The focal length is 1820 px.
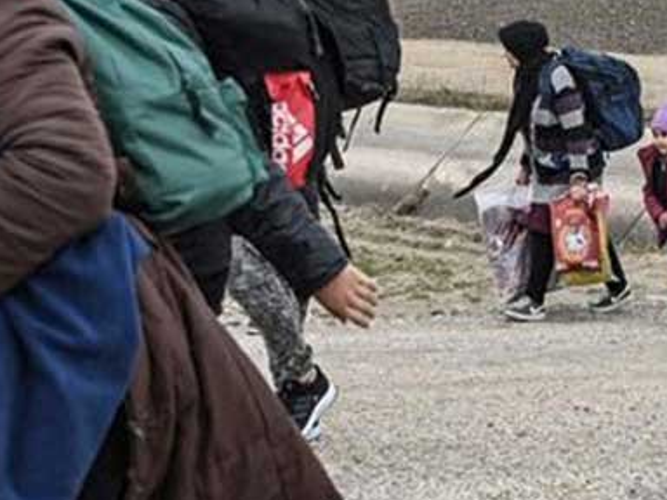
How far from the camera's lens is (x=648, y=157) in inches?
410

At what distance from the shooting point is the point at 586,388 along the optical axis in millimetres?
7679

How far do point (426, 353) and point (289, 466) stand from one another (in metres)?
5.50

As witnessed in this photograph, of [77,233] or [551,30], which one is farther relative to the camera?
[551,30]

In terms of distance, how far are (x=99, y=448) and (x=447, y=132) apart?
15.3 meters

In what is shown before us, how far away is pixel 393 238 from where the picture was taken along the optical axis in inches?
545

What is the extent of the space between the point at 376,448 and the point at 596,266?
3.58 meters

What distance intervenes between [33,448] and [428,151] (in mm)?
14227

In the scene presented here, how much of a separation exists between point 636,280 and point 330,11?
6.64 m

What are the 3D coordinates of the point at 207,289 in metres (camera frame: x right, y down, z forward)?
(-0.28, 0.09, 4.16)

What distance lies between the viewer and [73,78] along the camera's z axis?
290 centimetres

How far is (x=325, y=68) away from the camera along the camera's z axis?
568 cm

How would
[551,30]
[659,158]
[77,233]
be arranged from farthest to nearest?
[551,30] → [659,158] → [77,233]

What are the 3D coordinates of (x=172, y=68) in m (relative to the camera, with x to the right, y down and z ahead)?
(-0.28, -0.33, 3.38)

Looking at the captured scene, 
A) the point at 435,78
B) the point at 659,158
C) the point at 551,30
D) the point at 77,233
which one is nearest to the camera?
the point at 77,233

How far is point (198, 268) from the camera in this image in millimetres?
4082

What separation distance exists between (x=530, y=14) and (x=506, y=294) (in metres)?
30.9

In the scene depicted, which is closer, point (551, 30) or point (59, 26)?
point (59, 26)

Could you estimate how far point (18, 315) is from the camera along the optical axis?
9.49 ft

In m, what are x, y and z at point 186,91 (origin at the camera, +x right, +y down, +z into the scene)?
(-0.26, -0.29, 3.41)

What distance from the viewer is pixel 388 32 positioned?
575cm

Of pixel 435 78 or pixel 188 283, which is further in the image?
pixel 435 78

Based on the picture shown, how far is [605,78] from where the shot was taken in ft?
31.5
